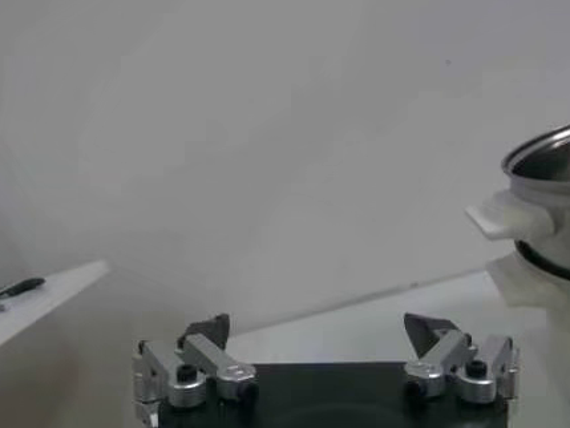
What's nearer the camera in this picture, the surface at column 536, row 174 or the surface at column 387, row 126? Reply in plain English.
Should be the surface at column 536, row 174.

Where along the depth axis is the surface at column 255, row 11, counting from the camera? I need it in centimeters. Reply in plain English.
I'd say 65.9 cm.

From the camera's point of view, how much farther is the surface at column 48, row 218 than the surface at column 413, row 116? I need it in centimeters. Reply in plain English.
About 12.6 cm further away.

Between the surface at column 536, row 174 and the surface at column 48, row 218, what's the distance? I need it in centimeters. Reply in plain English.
Estimated: 76.2 cm.

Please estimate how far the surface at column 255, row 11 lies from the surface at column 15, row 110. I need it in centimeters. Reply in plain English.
That's roughly 44.3 cm.

